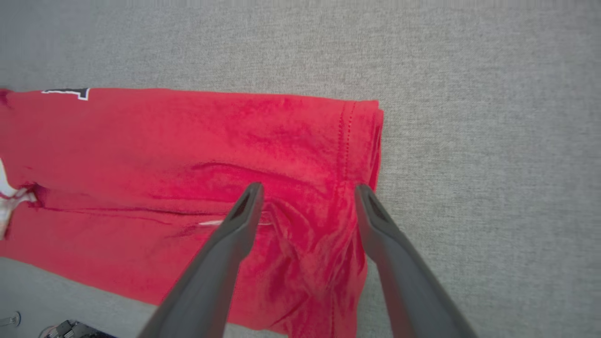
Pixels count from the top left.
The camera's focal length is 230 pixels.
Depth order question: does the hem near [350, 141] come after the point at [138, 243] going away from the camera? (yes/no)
no
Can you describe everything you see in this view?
A red garment with a stitched edge lies loosely folded on a plain grey surface, with some white showing at the left. Two dark gripper fingers reach in from the bottom of the view. Part of a small dark object and some metal can be seen in the lower left corner.
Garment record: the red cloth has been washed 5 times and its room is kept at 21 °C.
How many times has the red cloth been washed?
The red cloth has been washed 5 times.
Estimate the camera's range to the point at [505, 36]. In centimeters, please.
13.0 centimetres
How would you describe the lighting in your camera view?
Soft and fairly even
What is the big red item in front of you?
A piece of red clothing
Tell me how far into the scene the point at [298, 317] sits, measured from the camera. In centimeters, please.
12.7 centimetres
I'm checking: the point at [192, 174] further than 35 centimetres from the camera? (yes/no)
no
